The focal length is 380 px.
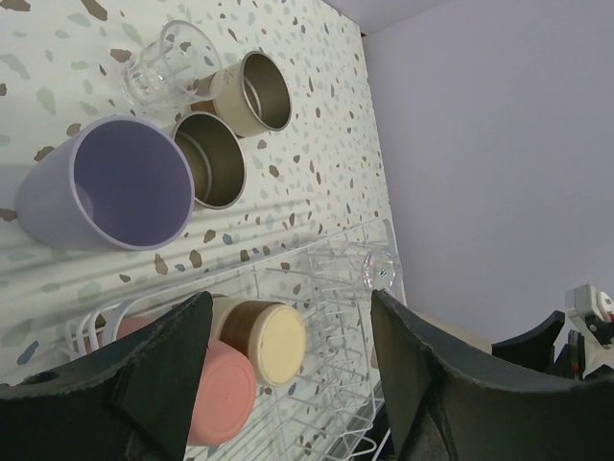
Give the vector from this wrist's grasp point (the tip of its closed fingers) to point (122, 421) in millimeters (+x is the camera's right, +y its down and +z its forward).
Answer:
(-31, 14, -73)

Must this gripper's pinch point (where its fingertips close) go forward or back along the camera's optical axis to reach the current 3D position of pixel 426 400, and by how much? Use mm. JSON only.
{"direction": "back", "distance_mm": 67}

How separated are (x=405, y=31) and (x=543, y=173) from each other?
1.389ft

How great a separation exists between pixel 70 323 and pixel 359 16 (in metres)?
0.766

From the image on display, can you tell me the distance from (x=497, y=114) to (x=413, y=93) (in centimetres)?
18.5

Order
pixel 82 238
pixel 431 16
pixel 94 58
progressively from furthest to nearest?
pixel 431 16
pixel 94 58
pixel 82 238

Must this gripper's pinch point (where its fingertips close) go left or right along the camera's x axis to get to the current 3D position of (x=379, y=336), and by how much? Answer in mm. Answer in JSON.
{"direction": "right", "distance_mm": 31}

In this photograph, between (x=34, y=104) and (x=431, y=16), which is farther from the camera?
(x=431, y=16)

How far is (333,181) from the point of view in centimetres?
63.2

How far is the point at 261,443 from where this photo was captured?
422 mm

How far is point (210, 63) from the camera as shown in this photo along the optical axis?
38.5 cm

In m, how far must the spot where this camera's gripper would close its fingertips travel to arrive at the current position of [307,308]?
0.388

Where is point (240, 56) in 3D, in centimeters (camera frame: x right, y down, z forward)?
(-9.1, -22.2, 46.5)

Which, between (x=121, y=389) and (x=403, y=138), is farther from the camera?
(x=403, y=138)

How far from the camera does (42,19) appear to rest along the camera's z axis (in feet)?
0.911

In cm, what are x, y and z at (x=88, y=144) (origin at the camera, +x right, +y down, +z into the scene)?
(-13.4, -5.3, 22.1)

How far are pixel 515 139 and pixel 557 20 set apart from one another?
0.715 feet

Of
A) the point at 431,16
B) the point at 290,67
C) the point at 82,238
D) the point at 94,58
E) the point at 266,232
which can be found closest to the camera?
the point at 82,238

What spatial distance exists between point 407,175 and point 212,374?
0.738 meters

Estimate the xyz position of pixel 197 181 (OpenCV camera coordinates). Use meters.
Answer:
(-0.107, -0.048, 0.345)

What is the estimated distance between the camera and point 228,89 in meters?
0.348

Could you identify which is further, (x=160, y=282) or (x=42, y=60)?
(x=160, y=282)

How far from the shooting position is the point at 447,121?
2.636 ft

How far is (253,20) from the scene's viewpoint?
1.627ft

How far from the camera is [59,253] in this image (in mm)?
270

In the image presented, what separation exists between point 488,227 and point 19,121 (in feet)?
2.587

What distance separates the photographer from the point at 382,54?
85.6 cm
